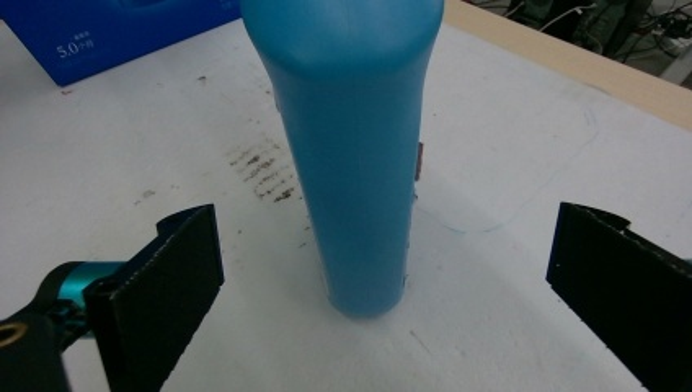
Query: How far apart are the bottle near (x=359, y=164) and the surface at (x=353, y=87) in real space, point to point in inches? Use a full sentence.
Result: From the bottle near (x=359, y=164) to the surface at (x=353, y=87) it is 1 in.
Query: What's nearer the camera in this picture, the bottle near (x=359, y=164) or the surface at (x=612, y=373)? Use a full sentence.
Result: Checking the bottle near (x=359, y=164) against the surface at (x=612, y=373), the one with less depth is the bottle near (x=359, y=164).
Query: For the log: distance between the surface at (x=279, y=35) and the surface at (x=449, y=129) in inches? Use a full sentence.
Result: Measured point to point, the surface at (x=279, y=35) and the surface at (x=449, y=129) are 9 in apart.
